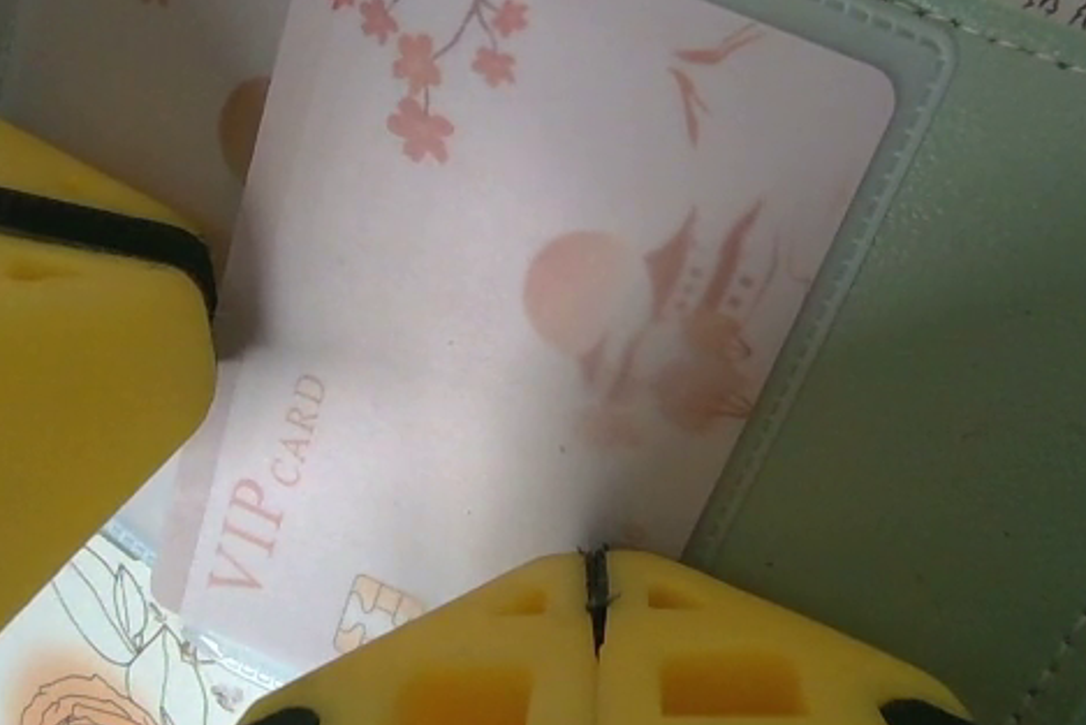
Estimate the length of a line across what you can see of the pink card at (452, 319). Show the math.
Physical size ≈ 5.7 cm
Opposite edges: (236, 236), (739, 430)
Apparent size = √((739 − 236)² + (430 − 236)²) = 539 px
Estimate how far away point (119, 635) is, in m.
0.132
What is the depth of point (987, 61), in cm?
7.4
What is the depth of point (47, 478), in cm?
7.2
